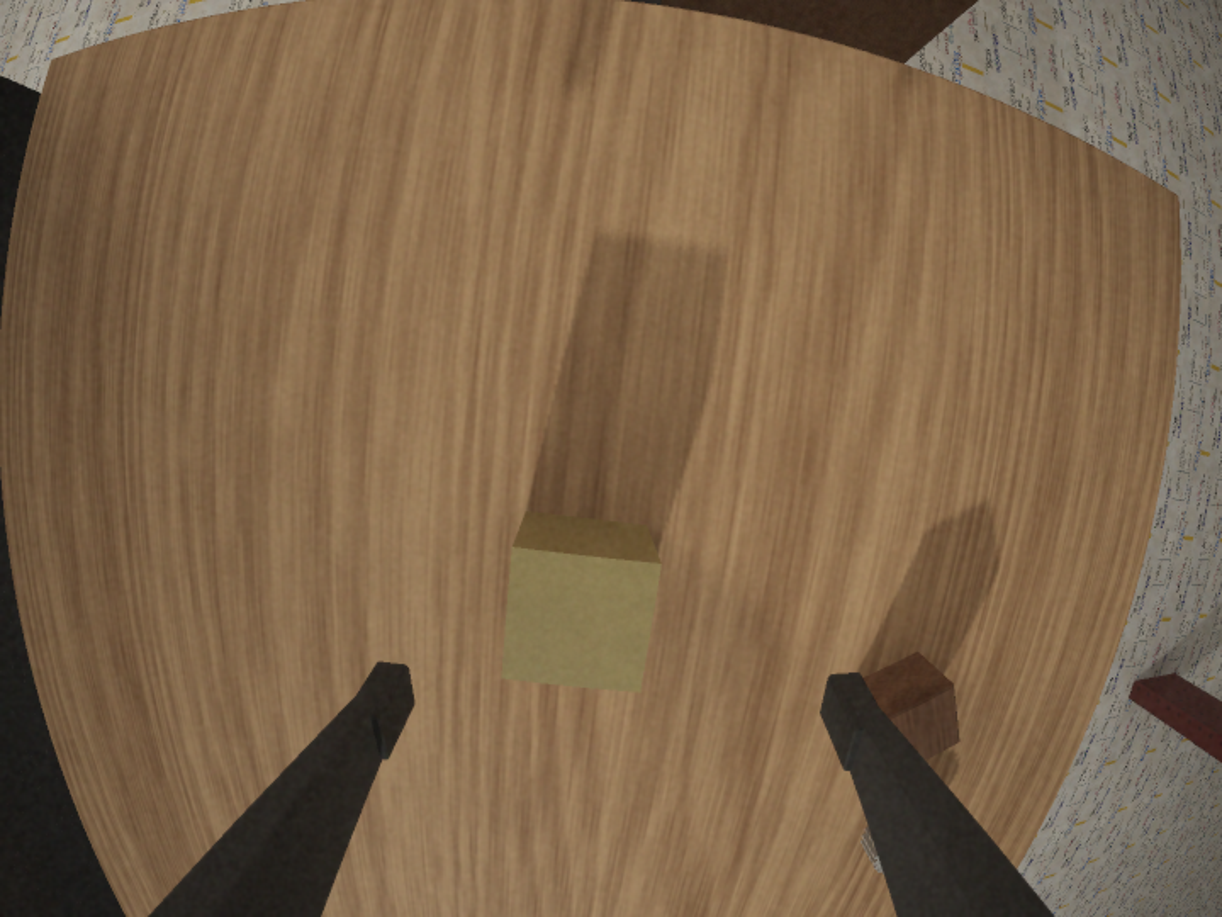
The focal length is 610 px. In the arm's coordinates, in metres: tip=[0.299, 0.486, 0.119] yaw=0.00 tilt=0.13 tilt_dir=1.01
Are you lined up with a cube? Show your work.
Cube: pixel (579, 601)
Where the gripper would land: (610, 630)
Offset right in the image ≈ -0.009 m
Offset up in the image ≈ 0.009 m
Image right, in the arm's axes = (cos(yaw), sin(yaw)) = (cos(0.00), sin(0.00)) = (1.000, 0.000)
Image up, in the arm's axes = (-sin(yaw), cos(yaw)) = (0.000, 1.000)
Move = offset right × image right + offset up × image up = -0.009 × (1.000, 0.000) + 0.009 × (0.000, 1.000) = (-0.009, 0.009) m
Goal = tip + move = (0.299, 0.486) + (-0.009, 0.009) = (0.290, 0.495) m
Length of the move = √((-0.009)² + 0.009²) = 0.013 m
Lined up (within 0.02 m)? 0.013 < 0.02, so yes
